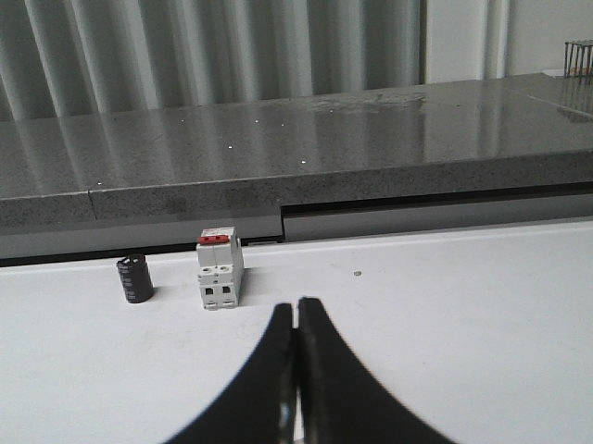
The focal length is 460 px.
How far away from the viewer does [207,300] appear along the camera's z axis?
469 mm

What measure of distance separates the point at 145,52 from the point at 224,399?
107.6 cm

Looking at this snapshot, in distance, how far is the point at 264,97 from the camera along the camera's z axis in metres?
1.080

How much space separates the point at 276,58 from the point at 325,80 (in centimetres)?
12.4

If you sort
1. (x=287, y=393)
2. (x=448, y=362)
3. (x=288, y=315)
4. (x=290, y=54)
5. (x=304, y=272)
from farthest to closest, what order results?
(x=290, y=54)
(x=304, y=272)
(x=448, y=362)
(x=288, y=315)
(x=287, y=393)

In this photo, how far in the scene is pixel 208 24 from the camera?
1021mm

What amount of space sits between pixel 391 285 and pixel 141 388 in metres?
0.262

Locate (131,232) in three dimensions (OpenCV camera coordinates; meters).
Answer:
(-0.210, 0.028, 0.591)

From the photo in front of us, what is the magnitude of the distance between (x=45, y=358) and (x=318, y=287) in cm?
27.1

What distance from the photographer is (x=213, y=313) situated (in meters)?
0.468

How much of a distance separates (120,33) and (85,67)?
0.388 ft

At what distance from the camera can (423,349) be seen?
1.287ft

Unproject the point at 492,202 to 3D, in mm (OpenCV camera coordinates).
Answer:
(252, -12, 581)

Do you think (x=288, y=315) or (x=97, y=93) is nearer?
(x=288, y=315)

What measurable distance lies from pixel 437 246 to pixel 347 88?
2.053ft

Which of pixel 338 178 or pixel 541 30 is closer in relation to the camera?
pixel 338 178

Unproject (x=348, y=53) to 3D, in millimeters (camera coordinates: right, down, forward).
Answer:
(126, -361, 1045)

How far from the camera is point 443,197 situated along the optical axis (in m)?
0.587

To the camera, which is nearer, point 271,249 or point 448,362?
point 448,362

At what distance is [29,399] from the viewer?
0.379 metres

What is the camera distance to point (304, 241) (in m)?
0.595

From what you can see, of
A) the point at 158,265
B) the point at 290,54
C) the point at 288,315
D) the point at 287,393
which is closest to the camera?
the point at 287,393

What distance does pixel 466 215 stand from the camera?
1.933 ft
